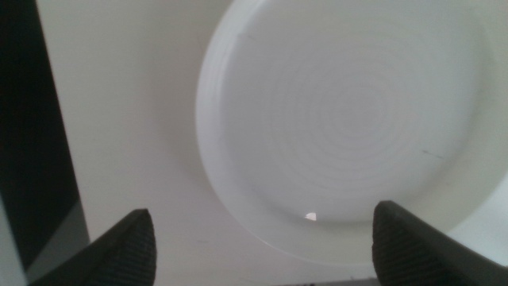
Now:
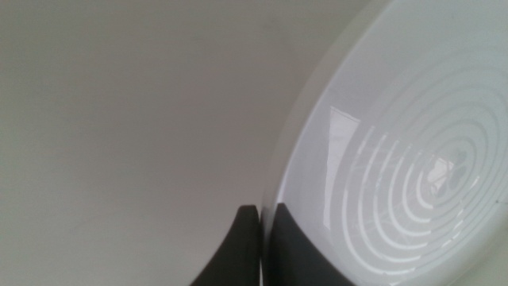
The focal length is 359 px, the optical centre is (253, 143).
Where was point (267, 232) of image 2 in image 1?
on the gripper
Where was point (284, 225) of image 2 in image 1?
on the gripper
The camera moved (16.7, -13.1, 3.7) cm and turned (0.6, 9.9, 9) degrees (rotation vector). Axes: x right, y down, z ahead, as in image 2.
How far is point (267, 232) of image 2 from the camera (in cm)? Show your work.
Match in image 1: it moves with the camera, so can't triangulate
Estimated depth ~ 10.3 cm
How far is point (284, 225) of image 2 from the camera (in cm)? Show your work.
Match in image 1: it moves with the camera, so can't triangulate
Estimated depth ~ 10.0 cm
